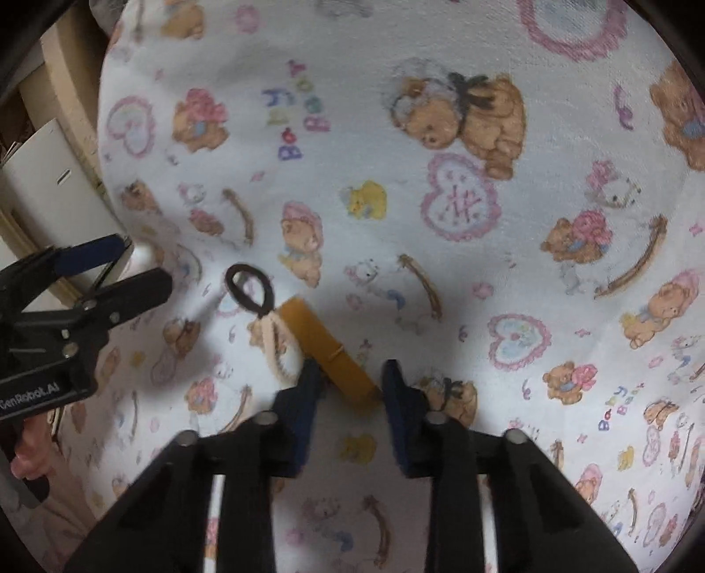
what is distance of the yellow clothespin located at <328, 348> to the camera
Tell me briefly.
Estimated at 0.124 m.

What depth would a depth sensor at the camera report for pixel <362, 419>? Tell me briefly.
It's 0.118 m away.

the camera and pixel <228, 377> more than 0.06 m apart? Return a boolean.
true

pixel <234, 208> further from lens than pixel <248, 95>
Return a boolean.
true

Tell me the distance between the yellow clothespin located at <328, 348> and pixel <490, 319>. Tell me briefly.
I get 0.074 m.

